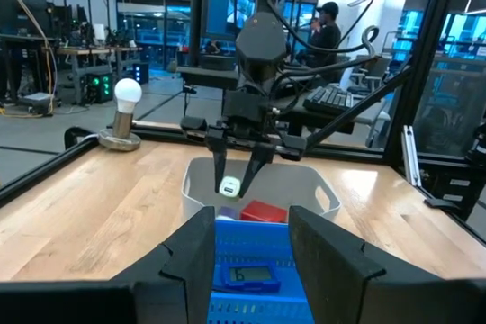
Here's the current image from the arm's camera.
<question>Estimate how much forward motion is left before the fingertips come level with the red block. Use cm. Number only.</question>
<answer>27.0</answer>
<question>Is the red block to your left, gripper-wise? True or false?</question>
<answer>false</answer>
